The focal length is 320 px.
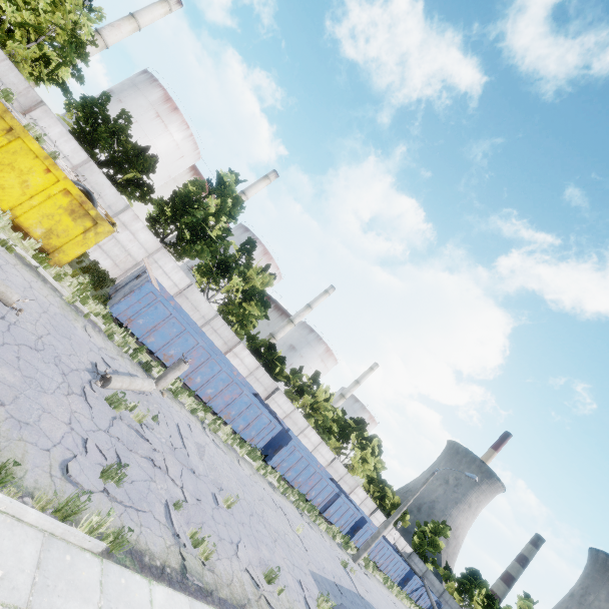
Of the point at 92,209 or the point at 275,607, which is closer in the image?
the point at 275,607

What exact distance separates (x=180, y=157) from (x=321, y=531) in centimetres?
4909

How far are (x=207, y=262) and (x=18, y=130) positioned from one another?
15.4m

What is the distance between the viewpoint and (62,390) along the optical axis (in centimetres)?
694

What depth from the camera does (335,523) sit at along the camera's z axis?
24.6 metres

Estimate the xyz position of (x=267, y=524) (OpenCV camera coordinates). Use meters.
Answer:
(-1.45, 8.55, 12.30)

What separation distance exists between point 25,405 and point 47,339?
2.92 meters

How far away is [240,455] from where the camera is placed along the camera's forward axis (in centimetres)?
1615

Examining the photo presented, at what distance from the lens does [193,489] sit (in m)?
8.88

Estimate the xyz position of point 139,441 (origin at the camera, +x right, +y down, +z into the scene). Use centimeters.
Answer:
(-427, 353, 816)

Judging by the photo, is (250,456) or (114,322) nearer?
(114,322)

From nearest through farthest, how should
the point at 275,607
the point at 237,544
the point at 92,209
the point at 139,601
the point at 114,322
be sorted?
the point at 139,601
the point at 275,607
the point at 237,544
the point at 92,209
the point at 114,322

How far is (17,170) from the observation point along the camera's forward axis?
1088 centimetres

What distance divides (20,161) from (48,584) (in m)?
12.7

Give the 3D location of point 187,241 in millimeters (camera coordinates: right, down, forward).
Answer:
(-8347, -4432, 22743)

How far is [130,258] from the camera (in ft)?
64.3

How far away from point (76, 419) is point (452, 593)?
203 ft

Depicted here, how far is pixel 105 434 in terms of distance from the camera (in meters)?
7.15

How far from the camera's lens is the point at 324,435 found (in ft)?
121

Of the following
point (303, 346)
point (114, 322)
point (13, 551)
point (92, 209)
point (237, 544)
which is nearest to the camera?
point (13, 551)

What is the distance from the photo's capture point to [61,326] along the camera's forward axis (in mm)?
9189

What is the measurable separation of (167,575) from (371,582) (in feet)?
77.1

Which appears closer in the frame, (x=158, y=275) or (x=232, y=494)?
(x=232, y=494)
